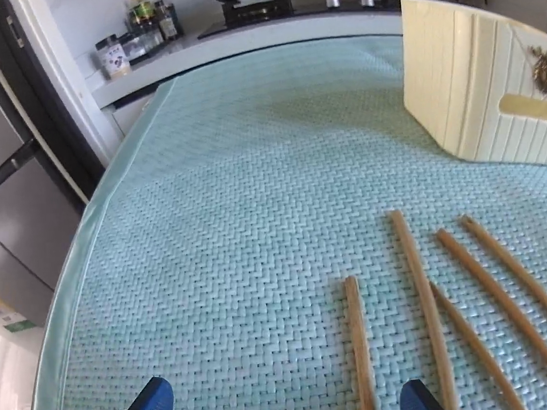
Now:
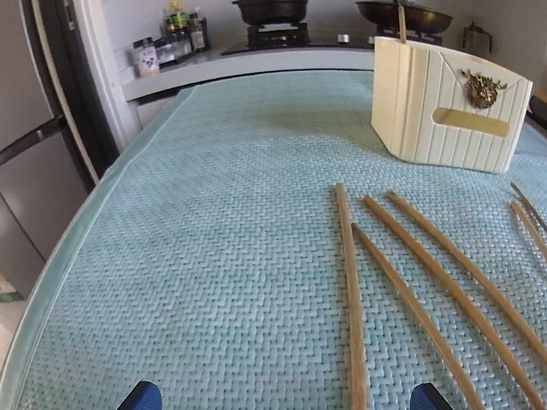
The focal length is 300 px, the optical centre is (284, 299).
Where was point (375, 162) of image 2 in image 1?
[430, 166]
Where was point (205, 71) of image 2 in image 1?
[182, 60]
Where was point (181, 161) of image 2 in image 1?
[175, 188]
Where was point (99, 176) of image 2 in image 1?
[87, 196]
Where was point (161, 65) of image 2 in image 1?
[131, 62]
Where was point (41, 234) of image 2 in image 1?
[41, 264]
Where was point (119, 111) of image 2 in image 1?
[94, 122]
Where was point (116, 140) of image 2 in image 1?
[97, 155]
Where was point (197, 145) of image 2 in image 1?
[191, 159]
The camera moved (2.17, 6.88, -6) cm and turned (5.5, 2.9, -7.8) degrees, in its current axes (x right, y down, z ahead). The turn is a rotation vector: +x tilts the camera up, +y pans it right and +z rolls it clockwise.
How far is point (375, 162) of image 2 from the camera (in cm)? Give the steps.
In image 1: (430, 166)
Lens distortion: too large to triangulate
Depth by eye ≈ 26.4 cm
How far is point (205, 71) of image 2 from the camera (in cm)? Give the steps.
In image 1: (182, 60)
Lens distortion: too large to triangulate
Depth by eye ≈ 52.7 cm
